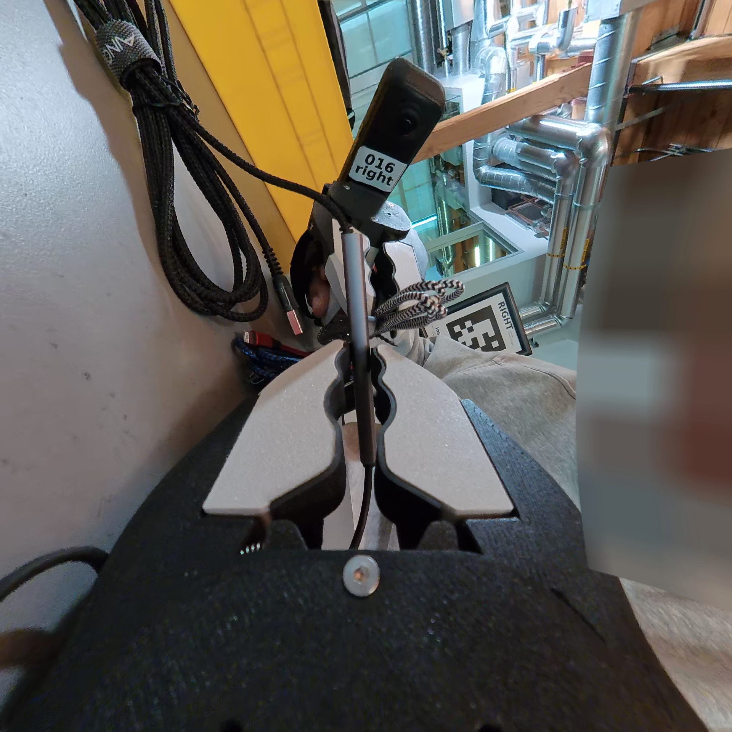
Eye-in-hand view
- the slim grey metal adapter near 356,317 camera distance: 13 centimeters
- Euclidean pixel 514,450–the red-tipped plug near 293,321: 17 centimeters
- the red-tipped plug near 293,321 camera distance: 21 centimeters
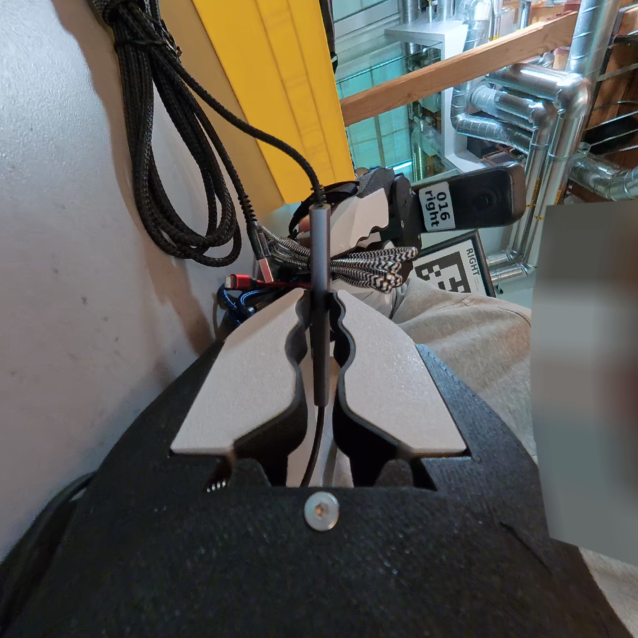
- the slim grey hub near 320,252 camera distance: 13 centimeters
- Euclidean the slim grey hub near 320,252–pixel 423,430: 9 centimeters
- pixel 628,160 camera distance: 245 centimeters
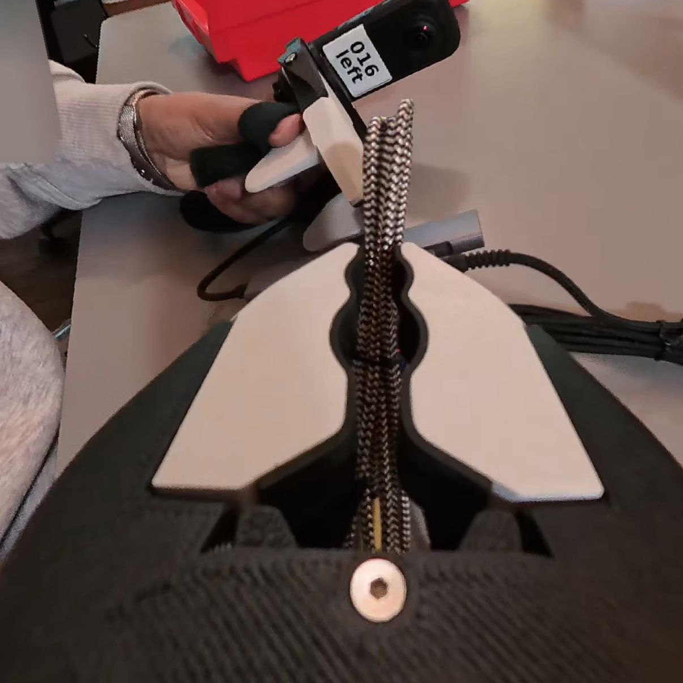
- pixel 446,11 camera distance: 24 centimeters
- Euclidean pixel 446,11–pixel 323,276: 23 centimeters
- pixel 679,114 camera distance: 29 centimeters
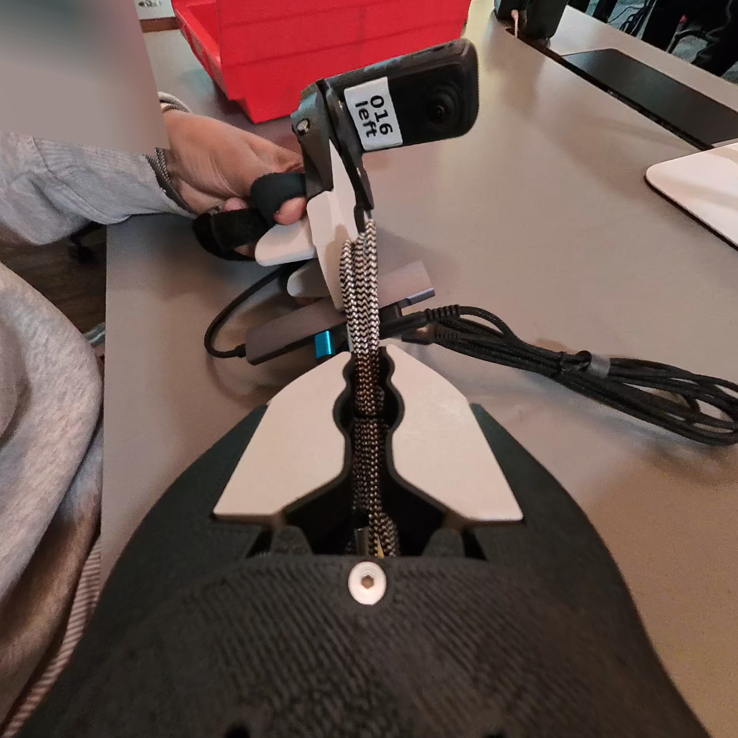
- pixel 92,529 camera distance: 19 centimeters
- Euclidean pixel 245,69–the red bin near 319,48: 8 centimeters
- pixel 411,449 camera distance: 8 centimeters
